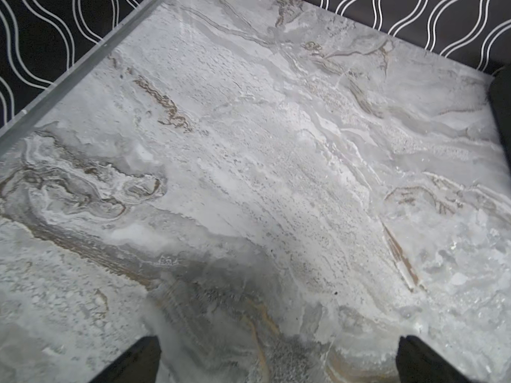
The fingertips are 0.062 m off the counter.
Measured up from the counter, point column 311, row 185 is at 0.000 m.
